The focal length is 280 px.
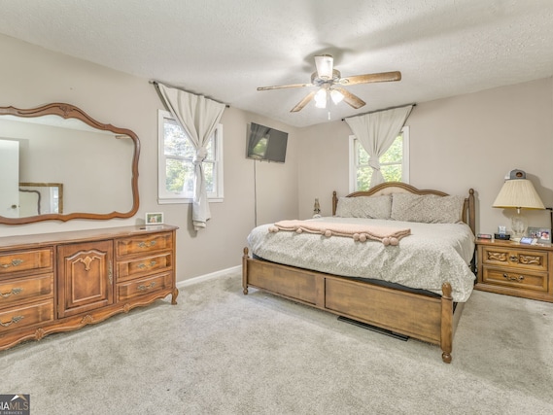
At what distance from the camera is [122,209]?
10.2 feet

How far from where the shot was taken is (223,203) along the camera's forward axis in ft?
13.7

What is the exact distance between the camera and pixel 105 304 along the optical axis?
2523mm

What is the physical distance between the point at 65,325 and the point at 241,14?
287 centimetres

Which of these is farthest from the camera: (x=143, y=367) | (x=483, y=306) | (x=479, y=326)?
(x=483, y=306)

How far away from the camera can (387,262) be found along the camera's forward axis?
2233 millimetres

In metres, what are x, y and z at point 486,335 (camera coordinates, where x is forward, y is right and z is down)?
(2.28, 1.74, 1.06)

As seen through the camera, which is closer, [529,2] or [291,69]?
[529,2]

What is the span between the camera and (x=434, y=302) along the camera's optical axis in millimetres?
2008

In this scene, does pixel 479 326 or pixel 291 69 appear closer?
pixel 479 326

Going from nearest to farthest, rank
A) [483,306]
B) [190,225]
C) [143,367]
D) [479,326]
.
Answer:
[143,367] → [479,326] → [483,306] → [190,225]

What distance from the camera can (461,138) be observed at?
152 inches

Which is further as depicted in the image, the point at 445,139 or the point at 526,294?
the point at 445,139

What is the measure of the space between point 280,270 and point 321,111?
2.81 meters

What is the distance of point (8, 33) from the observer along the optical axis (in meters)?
2.39

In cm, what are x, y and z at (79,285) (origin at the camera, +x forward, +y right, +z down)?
(237, -168, 66)

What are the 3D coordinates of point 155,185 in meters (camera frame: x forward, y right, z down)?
(3.42, -1.50, -0.28)

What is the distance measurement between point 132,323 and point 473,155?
4.59 metres

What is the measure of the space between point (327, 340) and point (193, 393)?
108 cm

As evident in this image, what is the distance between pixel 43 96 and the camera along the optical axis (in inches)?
103

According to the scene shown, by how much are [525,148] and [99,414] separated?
16.1 ft

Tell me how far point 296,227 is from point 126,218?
6.32 ft

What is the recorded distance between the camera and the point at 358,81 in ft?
8.60
